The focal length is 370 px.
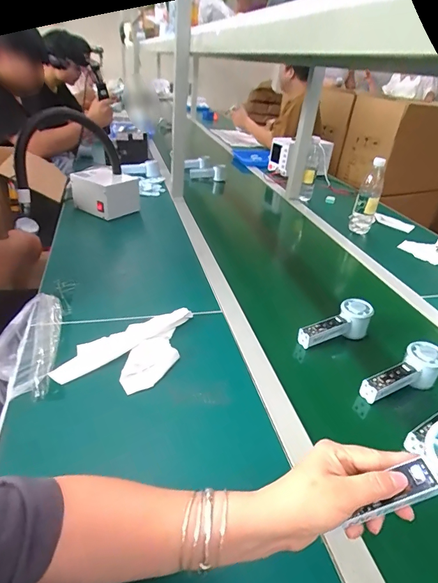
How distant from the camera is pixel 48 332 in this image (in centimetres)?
63.6

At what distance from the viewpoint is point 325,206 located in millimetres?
1485

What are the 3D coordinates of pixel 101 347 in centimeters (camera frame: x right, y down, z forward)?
(-19.4, 9.2, 61.3)

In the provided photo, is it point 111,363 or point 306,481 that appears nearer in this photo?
point 306,481

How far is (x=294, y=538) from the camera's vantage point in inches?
11.68

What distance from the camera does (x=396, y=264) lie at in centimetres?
109.7

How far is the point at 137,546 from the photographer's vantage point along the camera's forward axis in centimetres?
30.4

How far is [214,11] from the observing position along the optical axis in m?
1.457

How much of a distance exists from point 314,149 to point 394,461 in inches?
49.12

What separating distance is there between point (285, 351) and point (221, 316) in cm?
102.1

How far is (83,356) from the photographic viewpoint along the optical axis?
597 millimetres

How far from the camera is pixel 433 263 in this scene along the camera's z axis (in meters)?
1.050

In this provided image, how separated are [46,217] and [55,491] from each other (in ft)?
3.340

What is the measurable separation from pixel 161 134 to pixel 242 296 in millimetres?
1580

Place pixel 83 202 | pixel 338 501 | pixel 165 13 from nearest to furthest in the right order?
pixel 338 501, pixel 83 202, pixel 165 13

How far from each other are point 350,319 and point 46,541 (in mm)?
570

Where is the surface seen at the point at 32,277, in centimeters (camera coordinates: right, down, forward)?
(-60.3, -4.7, 120.9)

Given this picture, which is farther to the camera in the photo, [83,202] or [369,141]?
[369,141]

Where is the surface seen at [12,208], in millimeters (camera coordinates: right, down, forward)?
(-498, -201, 899)

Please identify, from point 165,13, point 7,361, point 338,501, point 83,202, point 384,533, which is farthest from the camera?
point 165,13

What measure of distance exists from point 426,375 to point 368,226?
70.7cm

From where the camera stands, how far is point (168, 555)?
0.302 metres
